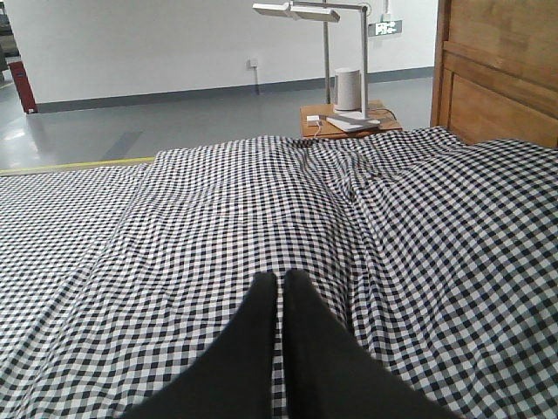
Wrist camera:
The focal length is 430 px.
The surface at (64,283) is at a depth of 94cm.
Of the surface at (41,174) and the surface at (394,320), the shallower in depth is the surface at (394,320).
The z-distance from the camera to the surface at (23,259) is 105cm.
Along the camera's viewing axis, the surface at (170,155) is 144cm out.
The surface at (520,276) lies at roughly 59cm from the camera.
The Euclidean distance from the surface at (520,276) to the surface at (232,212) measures 58cm.
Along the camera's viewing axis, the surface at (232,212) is 97cm out.
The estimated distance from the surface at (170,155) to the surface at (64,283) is 61cm.
